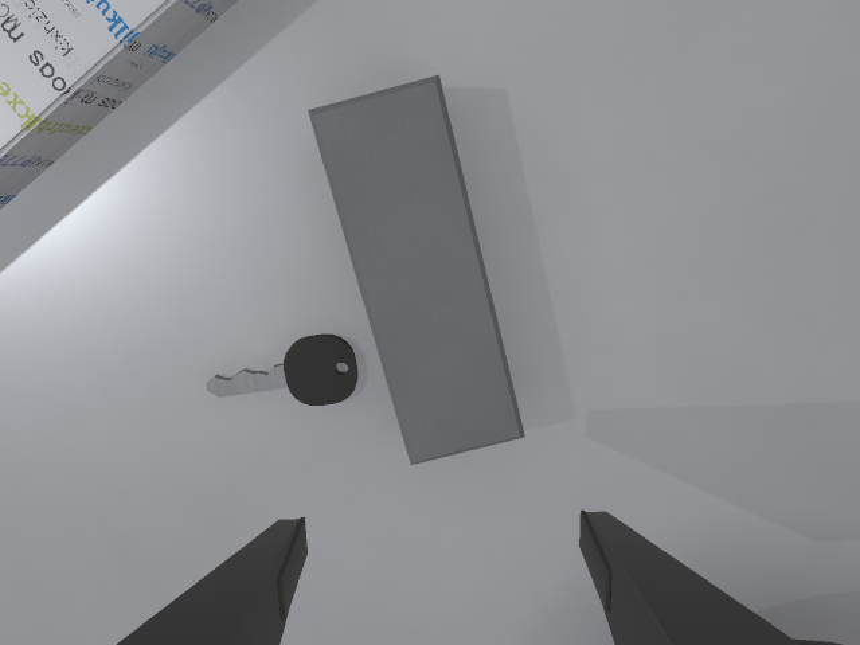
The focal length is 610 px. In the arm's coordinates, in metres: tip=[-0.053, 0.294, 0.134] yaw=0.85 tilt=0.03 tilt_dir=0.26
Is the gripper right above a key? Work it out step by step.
Key: at (300, 372)
Going straight down, the gripper lands at: (434, 409)
Offset right in the image ≈ -0.039 m
Offset up in the image ≈ 0.005 m
Image right, in the arm's axes = (cos(yaw), sin(yaw)) = (cos(0.85), sin(0.85)) = (0.660, 0.751)
Image up, in the arm's axes = (-sin(yaw), cos(yaw)) = (-0.751, 0.660)
Move = offset right × image right + offset up × image up = -0.039 × (0.660, 0.751) + 0.005 × (-0.751, 0.660) = (-0.029, -0.026) m
Goal = tip + move = (-0.053, 0.294) + (-0.029, -0.026) = (-0.082, 0.268) m
Distance to move = √((-0.029)² + (-0.026)²) = 0.039 m
Lined up (within 0.02 m)? 0.039 ≥ 0.02, so no
